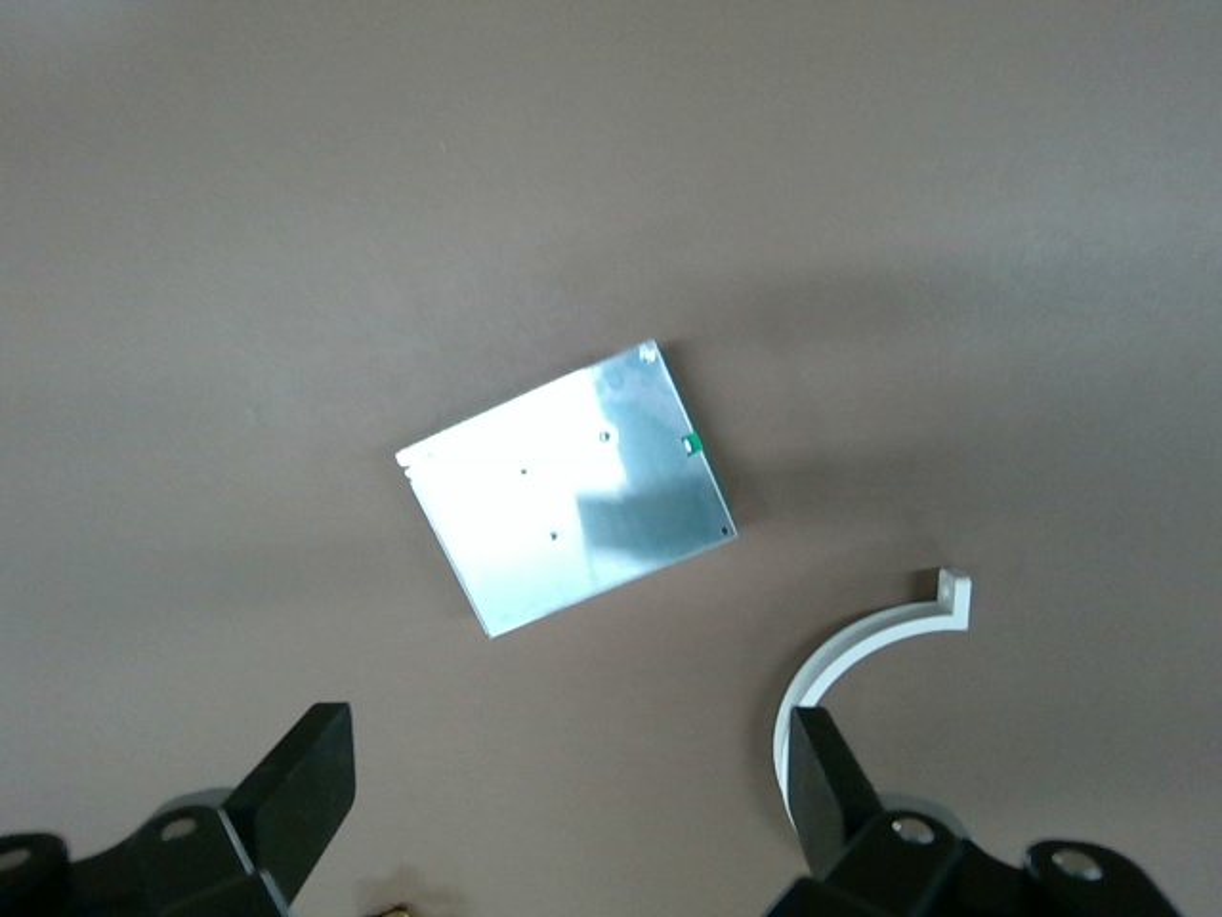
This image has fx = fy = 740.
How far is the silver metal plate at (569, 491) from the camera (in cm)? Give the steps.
Actual span ≈ 12.9 cm
Edge pixels: (445, 548), (698, 435)
Span in the image = sqrt((698 - 445)^2 + (548 - 435)^2) = 277 px
Depth = focal length * actual span / span in the image = 740 * 12.9 / 277 = 34.5 cm
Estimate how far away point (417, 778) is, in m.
0.414
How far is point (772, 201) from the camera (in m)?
0.349
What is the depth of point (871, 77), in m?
0.337
